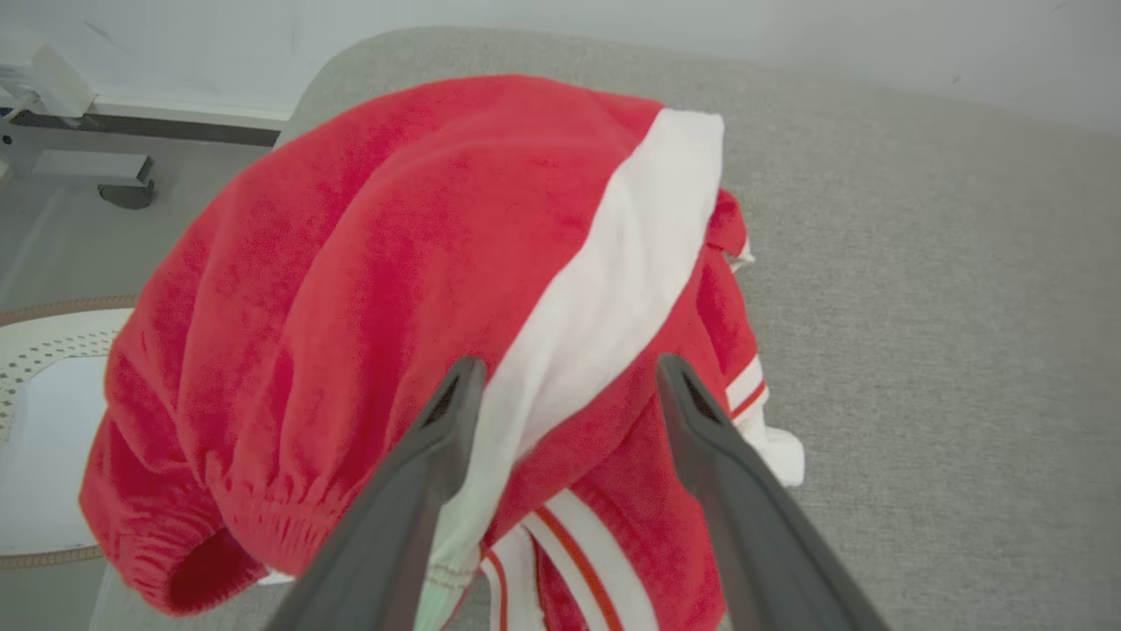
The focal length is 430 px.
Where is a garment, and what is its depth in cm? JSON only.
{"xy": [496, 222], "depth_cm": 11.6}
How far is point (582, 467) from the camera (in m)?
0.099
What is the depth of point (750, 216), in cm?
21.2
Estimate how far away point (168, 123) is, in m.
0.614
